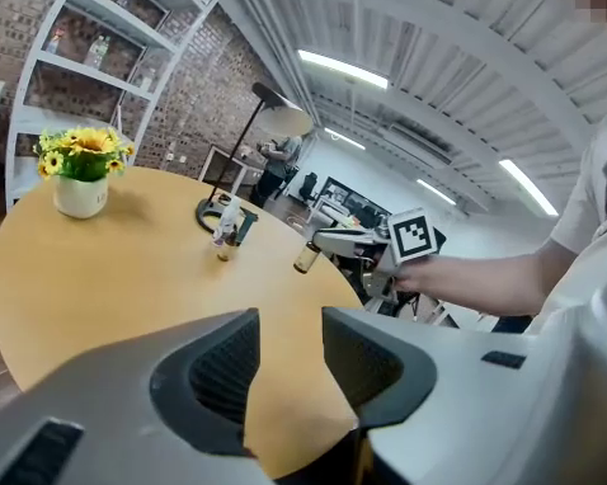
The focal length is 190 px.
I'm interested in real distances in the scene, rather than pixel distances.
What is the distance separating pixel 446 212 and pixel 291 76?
5.184 m

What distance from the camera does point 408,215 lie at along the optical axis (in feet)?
0.868

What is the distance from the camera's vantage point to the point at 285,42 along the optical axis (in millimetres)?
1812

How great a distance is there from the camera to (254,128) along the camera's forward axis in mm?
3413

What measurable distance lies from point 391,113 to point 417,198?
252.1cm

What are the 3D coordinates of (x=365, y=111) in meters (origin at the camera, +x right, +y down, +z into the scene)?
(1.446, -2.877, 3.593)

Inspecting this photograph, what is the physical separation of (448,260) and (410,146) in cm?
408.9

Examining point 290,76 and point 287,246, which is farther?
point 290,76

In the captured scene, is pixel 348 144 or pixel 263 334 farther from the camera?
pixel 348 144

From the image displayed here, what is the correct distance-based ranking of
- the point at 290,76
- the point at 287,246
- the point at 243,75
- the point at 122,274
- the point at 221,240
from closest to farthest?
the point at 122,274, the point at 221,240, the point at 287,246, the point at 243,75, the point at 290,76

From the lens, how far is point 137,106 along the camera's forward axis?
125.6 cm

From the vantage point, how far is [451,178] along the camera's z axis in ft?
13.149

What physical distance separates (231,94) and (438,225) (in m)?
5.840

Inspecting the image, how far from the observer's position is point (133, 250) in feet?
0.970

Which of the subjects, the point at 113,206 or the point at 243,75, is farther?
the point at 243,75

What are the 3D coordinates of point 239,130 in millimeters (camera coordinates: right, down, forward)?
(-1178, -2068, 3031)

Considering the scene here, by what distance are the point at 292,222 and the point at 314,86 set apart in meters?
3.267

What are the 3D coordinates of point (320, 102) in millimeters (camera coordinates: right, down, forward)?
(488, -3424, 3952)

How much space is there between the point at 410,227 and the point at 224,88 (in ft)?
10.326

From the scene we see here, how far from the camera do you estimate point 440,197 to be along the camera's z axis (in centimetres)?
467.2

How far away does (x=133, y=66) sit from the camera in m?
0.915

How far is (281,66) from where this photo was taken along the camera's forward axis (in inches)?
105.34

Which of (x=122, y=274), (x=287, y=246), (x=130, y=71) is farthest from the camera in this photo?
(x=130, y=71)
